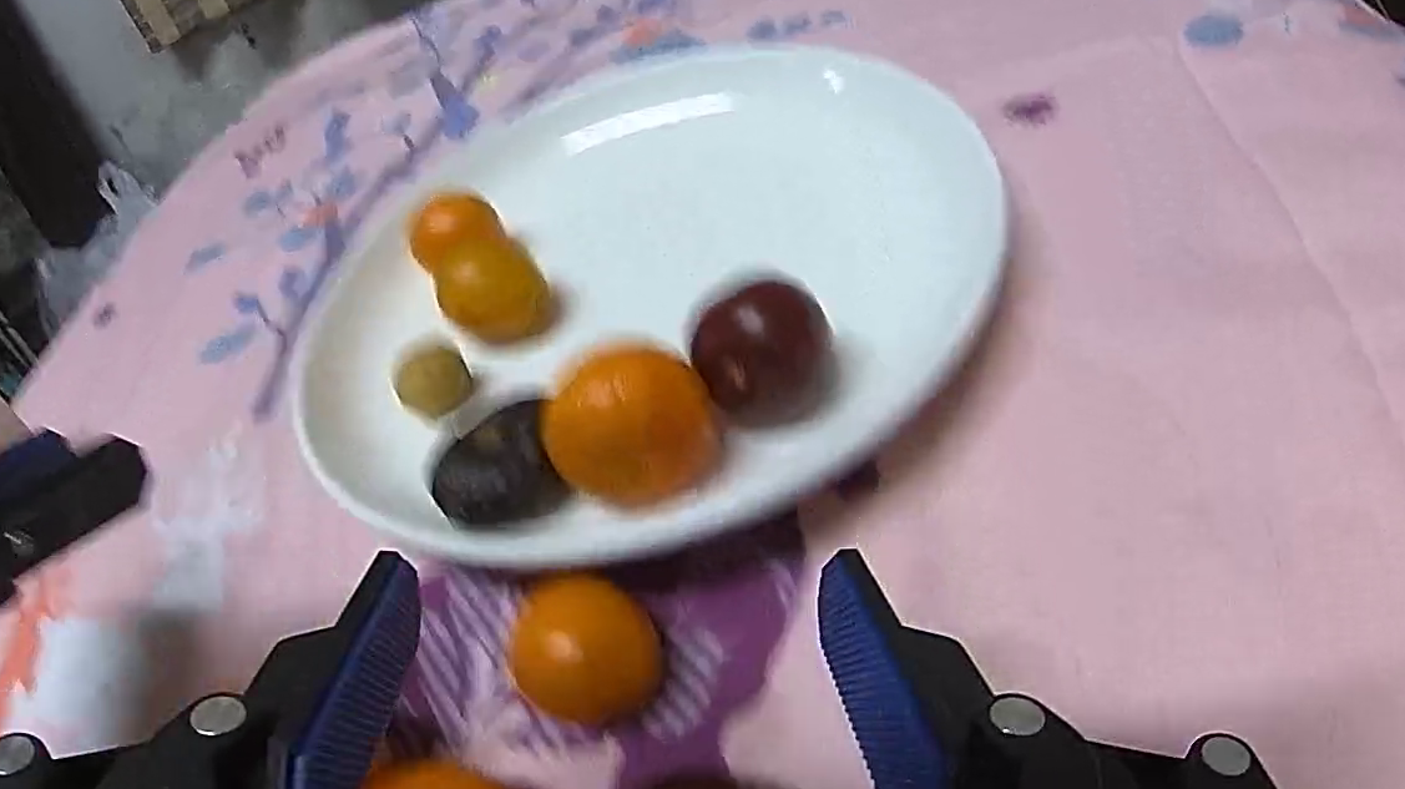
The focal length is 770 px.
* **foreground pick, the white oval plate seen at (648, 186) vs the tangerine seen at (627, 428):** The tangerine.
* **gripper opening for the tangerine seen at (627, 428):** 4 cm.
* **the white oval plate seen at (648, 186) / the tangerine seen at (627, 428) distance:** 16 cm.
